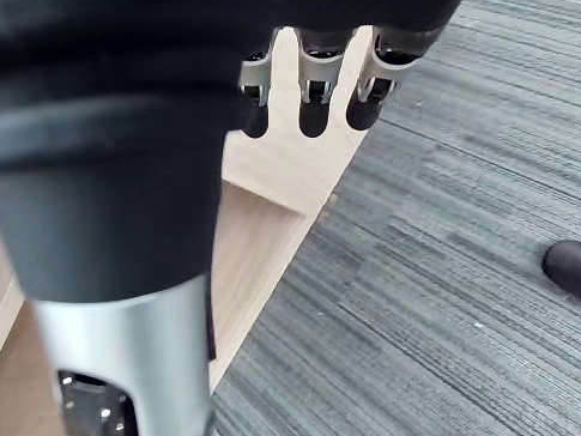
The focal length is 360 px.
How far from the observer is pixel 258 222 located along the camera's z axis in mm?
630

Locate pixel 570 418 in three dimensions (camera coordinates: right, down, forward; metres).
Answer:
(0.355, 0.256, 0.486)

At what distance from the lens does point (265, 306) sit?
0.684m

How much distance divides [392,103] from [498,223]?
256 millimetres

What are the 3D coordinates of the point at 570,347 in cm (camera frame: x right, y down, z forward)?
(36.2, 16.9, 49.9)

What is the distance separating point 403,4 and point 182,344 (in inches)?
3.18

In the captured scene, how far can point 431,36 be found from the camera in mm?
105

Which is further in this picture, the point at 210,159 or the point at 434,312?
the point at 434,312

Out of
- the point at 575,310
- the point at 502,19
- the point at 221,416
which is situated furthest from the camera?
the point at 221,416

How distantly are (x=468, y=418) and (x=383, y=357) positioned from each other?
133 mm

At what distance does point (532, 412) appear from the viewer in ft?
1.650

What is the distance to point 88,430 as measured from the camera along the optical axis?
0.056m

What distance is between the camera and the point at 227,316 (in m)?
0.635

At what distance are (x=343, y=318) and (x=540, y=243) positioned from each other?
303 millimetres

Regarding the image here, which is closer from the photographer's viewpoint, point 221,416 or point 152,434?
point 152,434

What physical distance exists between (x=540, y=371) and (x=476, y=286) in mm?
129

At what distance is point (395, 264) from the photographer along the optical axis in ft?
1.974

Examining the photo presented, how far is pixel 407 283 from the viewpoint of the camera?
0.589 m

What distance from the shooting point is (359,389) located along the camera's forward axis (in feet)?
1.955

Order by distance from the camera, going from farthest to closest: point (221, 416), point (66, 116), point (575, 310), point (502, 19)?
point (221, 416), point (502, 19), point (575, 310), point (66, 116)

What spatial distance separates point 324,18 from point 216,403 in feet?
2.472

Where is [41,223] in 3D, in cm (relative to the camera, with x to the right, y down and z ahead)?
(-3.5, 0.1, 4.8)

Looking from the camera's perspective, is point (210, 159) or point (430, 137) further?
point (430, 137)
